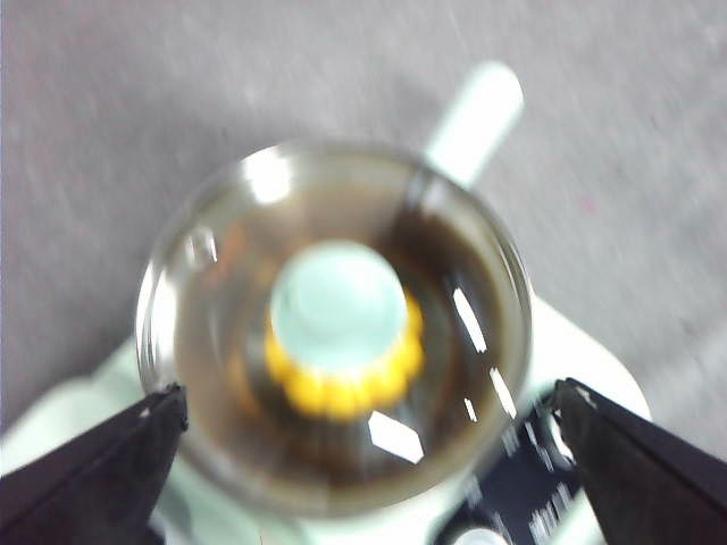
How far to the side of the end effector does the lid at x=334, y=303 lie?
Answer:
left: 1.3cm
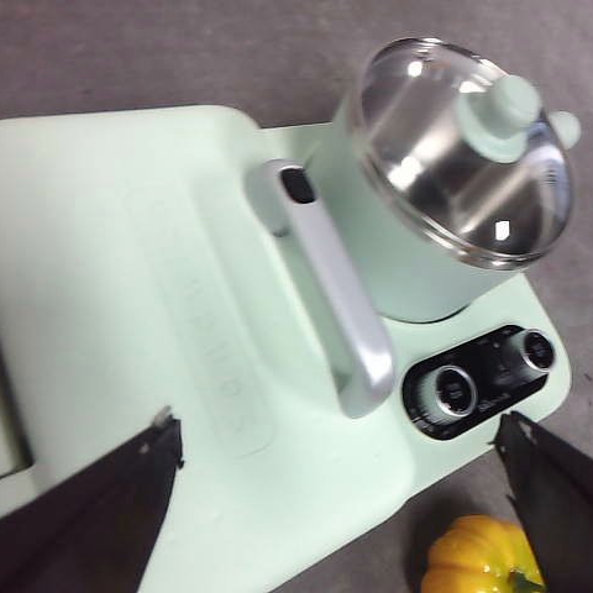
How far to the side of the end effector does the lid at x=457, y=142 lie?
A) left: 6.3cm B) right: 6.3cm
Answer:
B
